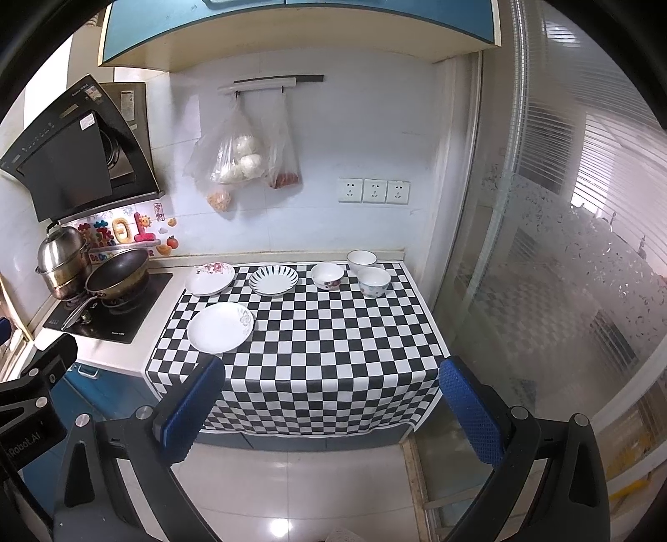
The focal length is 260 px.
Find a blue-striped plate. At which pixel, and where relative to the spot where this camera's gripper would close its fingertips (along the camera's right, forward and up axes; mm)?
[273,280], offset (-208, 720, 35)

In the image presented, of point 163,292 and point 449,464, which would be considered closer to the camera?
point 449,464

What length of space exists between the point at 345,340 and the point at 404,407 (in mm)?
252

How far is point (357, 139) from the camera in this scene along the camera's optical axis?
0.65m

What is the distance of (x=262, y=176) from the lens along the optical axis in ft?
2.15

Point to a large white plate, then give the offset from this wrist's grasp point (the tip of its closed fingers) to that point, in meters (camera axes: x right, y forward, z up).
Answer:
[220,327], offset (-0.326, 0.544, -0.097)

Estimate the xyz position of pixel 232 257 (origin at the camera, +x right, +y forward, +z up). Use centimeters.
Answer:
(-37.8, 89.3, 8.5)

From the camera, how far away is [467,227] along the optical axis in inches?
27.57

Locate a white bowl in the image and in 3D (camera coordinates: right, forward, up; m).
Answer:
[362, 261], at (0.093, 0.899, 0.067)

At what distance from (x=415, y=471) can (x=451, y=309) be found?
0.72m

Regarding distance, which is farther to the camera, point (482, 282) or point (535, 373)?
point (482, 282)

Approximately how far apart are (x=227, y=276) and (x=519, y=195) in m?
0.91

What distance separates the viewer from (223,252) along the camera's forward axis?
0.88 metres

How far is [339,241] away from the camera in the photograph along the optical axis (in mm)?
866

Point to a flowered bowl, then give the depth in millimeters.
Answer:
(327,275), 868 millimeters

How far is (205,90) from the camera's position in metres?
0.52

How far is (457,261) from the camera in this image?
0.76 m

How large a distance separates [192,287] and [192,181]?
36.3cm

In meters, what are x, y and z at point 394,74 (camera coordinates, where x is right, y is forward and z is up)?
(0.160, 0.523, 0.556)

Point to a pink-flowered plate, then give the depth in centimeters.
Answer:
[210,278], 85.1 centimeters

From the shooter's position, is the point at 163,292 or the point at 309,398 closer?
the point at 309,398

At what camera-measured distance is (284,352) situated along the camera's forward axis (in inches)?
24.35

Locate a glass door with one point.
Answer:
[563,271]
